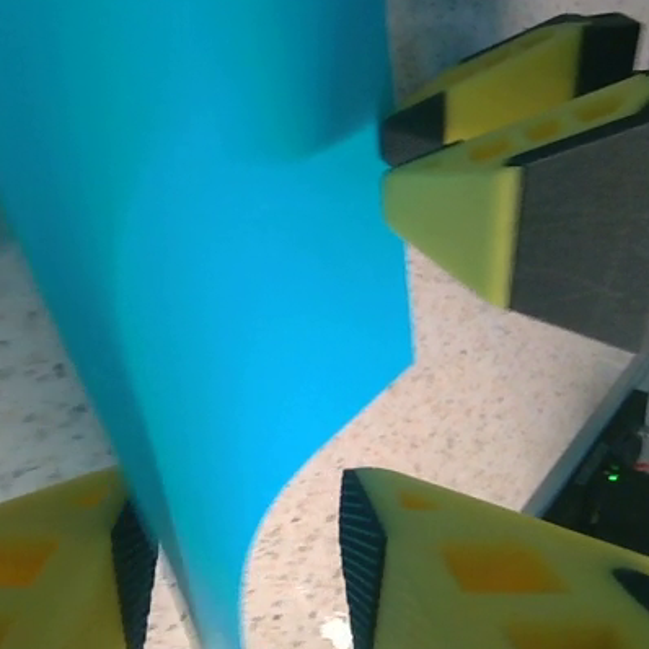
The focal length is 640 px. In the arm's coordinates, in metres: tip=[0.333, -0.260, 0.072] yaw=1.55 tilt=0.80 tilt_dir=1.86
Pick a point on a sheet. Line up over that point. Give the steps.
Sheet: pixel (209, 198)
Where the gripper would land: (49, 369)
Error right in the picture ≈ 0.043 m
Error up in the picture ≈ 0.033 m
Picture right, in the arm's axes = (cos(yaw), sin(yaw)) = (cos(1.55), sin(1.55)) = (0.021, 1.000)
Picture up, in the arm's axes = (-sin(yaw), cos(yaw)) = (-1.000, 0.021)
Move = error right × picture right + error up × picture up = 0.043 × (0.021, 1.000) + 0.033 × (-1.000, 0.021) = (-0.032, 0.044) m
Target = tip + move = (0.333, -0.260) + (-0.032, 0.044) = (0.301, -0.216) m
Distance to move = √((-0.032)² + 0.044²) = 0.054 m
Already lined up (within 0.02 m)? 0.054 ≥ 0.02, so no
